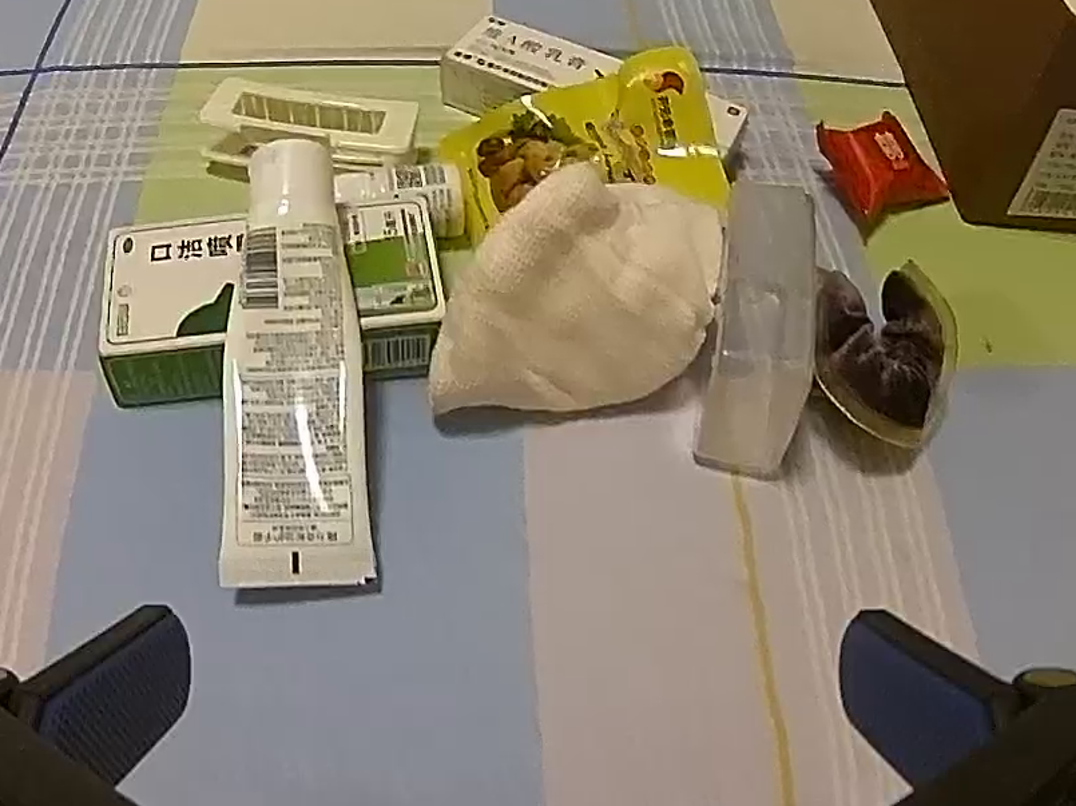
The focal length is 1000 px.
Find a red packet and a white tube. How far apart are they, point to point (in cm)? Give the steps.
Red packet: pixel (878, 171), depth ≈ 38.9 cm
White tube: pixel (292, 353), depth ≈ 29.9 cm
Difference in the image plane ≈ 23.2 cm
Depth difference = 38.9 - 29.9 = 9.0 cm
Total distance = √(difference in the image plane² + depth difference²) = √(23.2² + 9.0²) = 24.9 cm
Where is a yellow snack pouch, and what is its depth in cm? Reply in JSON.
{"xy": [642, 118], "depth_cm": 38.2}
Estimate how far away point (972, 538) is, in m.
0.322
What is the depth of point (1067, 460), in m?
0.343
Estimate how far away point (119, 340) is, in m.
0.303
